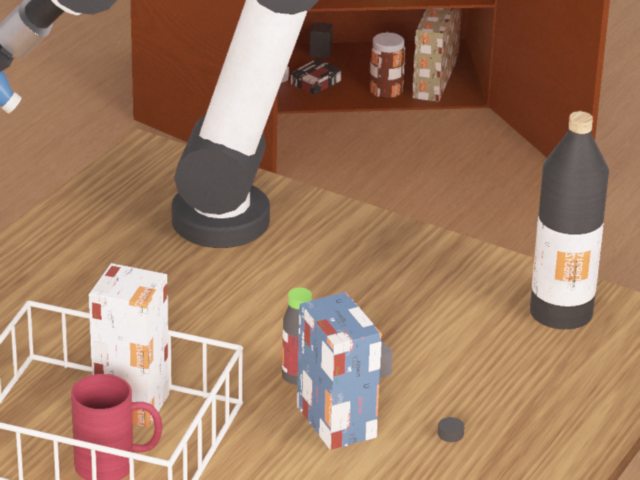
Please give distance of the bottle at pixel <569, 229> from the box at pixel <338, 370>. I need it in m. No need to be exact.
0.4
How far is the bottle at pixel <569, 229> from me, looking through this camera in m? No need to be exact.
2.9
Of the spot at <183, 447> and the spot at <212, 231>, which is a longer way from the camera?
spot at <212, 231>
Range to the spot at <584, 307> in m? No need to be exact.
3.0
